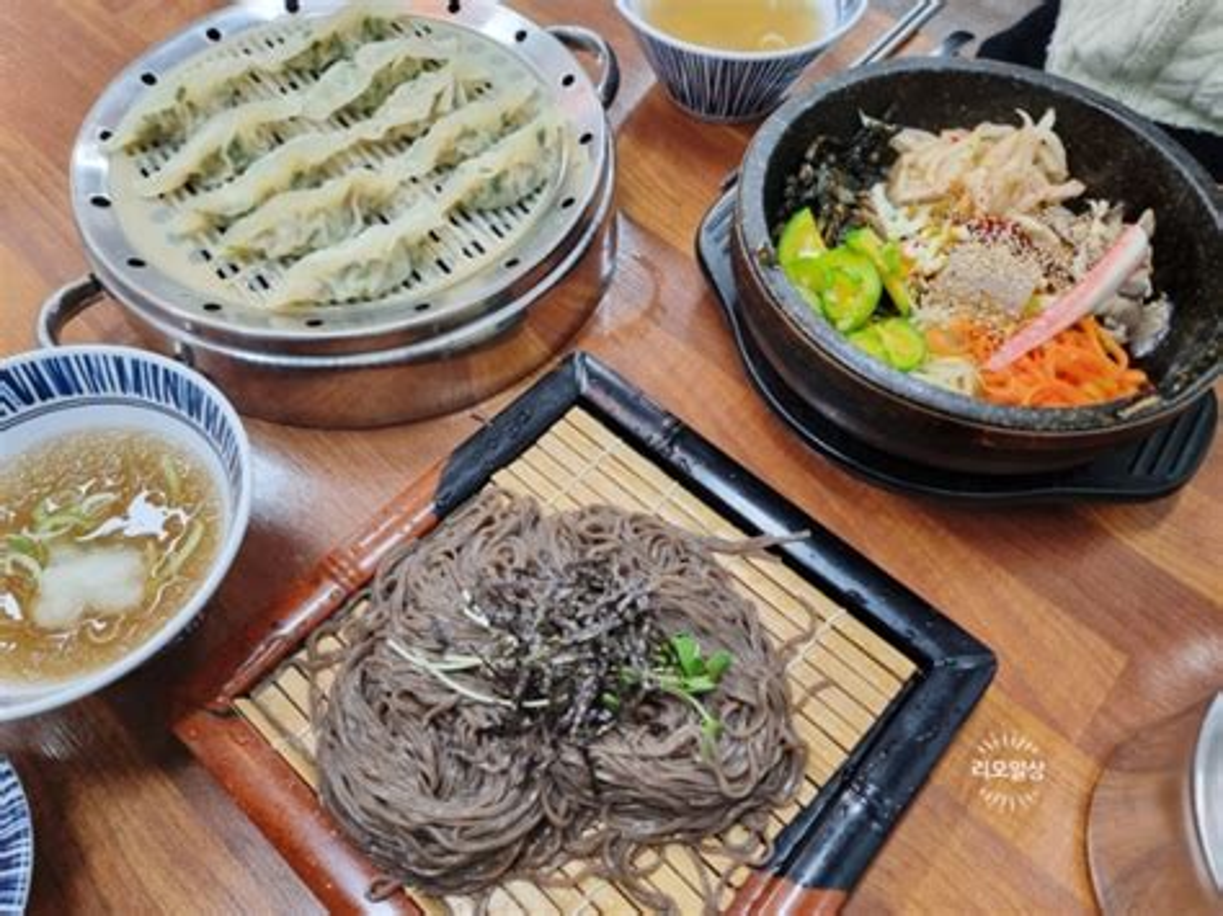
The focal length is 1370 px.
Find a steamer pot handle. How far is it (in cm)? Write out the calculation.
Pixel: (599, 58)
Opposite edges: (568, 27), (617, 94)
Size in pixels = √((617 − 568)² + (94 − 27)²) = 83 px
Real size ≈ 4.0 cm
Distance = focal length × real size / size in pixels = 1370 × 4.0 / 83 = 66.0 cm
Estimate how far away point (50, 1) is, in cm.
73.9
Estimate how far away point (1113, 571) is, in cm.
55.8
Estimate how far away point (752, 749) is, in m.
0.487
